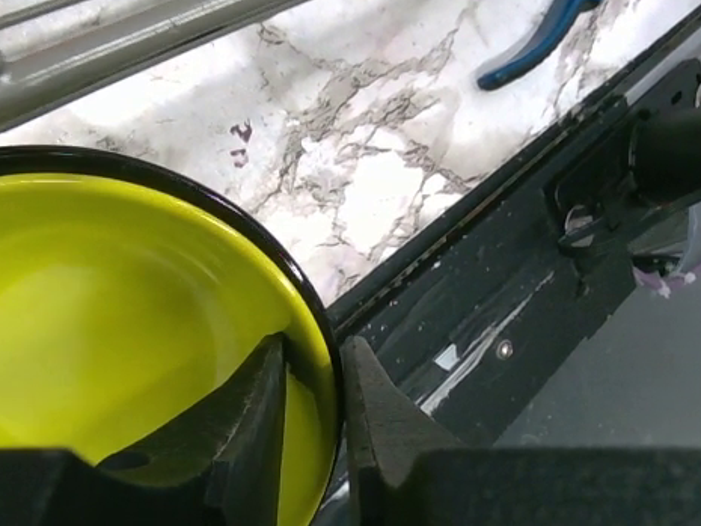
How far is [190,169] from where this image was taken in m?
0.251

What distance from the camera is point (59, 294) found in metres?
0.150

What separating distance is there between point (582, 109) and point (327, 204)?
0.209 meters

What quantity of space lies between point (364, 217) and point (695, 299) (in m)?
0.341

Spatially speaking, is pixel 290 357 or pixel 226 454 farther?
pixel 290 357

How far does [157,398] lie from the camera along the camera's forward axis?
0.558ft

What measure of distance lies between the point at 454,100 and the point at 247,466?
0.962ft

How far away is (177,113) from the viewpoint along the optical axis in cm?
24.6

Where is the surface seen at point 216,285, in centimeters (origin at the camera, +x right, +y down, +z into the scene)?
(-3.5, 0.6, 15.4)

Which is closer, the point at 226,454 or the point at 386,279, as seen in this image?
the point at 226,454

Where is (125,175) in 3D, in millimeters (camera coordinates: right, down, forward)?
(-46, -18, 120)

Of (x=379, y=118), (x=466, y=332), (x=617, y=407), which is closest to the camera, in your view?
(x=379, y=118)

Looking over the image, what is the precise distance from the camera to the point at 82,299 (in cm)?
15.3

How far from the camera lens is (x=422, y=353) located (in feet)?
1.086

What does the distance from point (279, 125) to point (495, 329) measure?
7.11 inches

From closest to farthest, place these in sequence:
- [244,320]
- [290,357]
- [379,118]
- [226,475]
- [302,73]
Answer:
[226,475] → [290,357] → [244,320] → [302,73] → [379,118]

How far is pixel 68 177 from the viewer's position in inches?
4.57

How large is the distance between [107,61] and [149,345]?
0.313 ft

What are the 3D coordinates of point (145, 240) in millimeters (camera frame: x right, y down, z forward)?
(-51, -6, 146)

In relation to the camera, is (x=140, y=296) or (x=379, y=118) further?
(x=379, y=118)

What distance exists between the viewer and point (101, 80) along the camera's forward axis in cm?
8.9

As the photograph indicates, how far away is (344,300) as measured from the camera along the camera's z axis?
0.983 ft

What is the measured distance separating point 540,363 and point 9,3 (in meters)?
0.340
